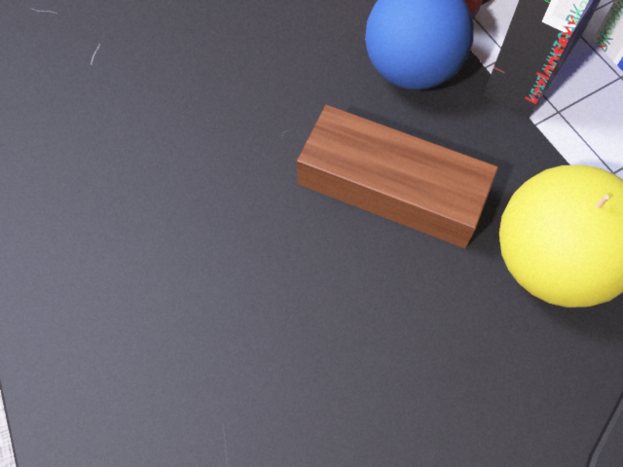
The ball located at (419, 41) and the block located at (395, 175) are 8.0 centimeters apart.
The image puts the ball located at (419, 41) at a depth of 39.6 centimeters.
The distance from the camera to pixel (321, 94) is 44.9 centimeters.
